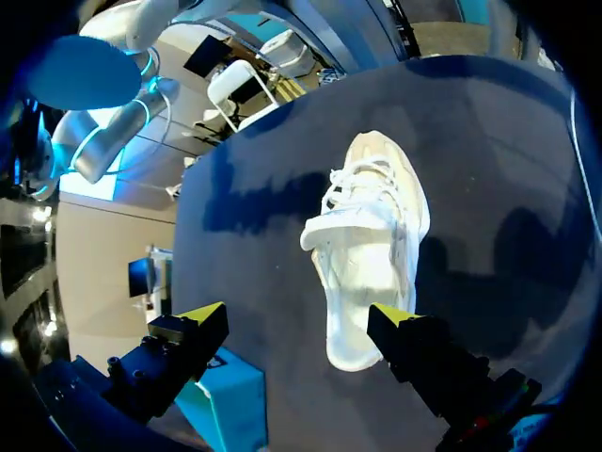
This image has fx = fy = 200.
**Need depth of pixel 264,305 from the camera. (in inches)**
Depth: 14.8 in.

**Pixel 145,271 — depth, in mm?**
Pixel 145,271 sits about 1381 mm away.

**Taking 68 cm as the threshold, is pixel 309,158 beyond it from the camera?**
No.

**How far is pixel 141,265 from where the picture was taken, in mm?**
Pixel 141,265 sits about 1402 mm away.

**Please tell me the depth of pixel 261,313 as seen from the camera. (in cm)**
It's roughly 37.8 cm from the lens.

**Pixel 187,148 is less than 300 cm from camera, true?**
Yes.

